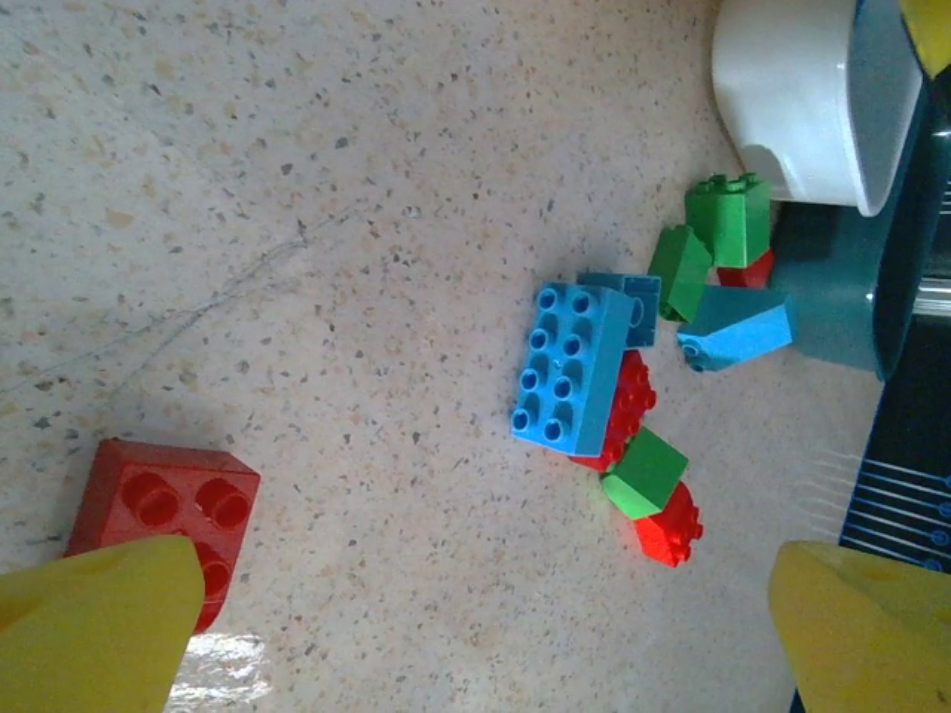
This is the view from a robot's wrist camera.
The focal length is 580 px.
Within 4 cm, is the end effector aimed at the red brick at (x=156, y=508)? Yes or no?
no
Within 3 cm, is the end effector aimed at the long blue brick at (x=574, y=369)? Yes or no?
no
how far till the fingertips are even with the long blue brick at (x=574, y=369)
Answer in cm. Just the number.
12.5
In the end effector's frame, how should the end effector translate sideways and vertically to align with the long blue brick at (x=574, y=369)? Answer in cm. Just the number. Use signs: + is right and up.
[3.3, -3.0]
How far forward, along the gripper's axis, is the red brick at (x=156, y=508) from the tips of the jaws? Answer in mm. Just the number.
26
